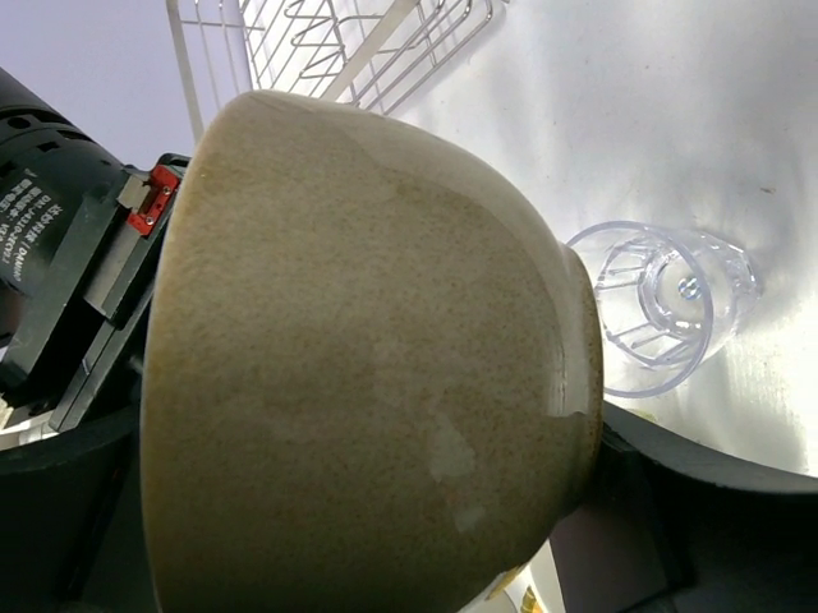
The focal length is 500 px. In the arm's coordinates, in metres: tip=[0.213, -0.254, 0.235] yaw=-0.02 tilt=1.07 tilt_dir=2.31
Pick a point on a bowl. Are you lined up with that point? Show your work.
Bowl: pixel (384, 358)
Going straight down, the gripper lands at: (702, 298)
Offset right in the image ≈ 0.062 m, after correcting for the viewing angle (in raw pixels, the point is left of the landing spot)
Offset up in the image ≈ 0.026 m, after correcting for the viewing angle (in raw pixels, the point is below the landing spot)
Image right, in the arm's axes = (cos(yaw), sin(yaw)) = (cos(-0.02), sin(-0.02)) = (1.000, -0.020)
Image up, in the arm's axes = (-sin(yaw), cos(yaw)) = (0.020, 1.000)
Move = offset right × image right + offset up × image up = 0.062 × (1.000, -0.020) + 0.026 × (0.020, 1.000) = (0.063, 0.025) m
Target = tip + move = (0.213, -0.254) + (0.063, 0.025) = (0.276, -0.229) m
Distance to move = √(0.063² + 0.025²) = 0.068 m
Lined up (within 0.02 m)? 0.068 ≥ 0.02, so no
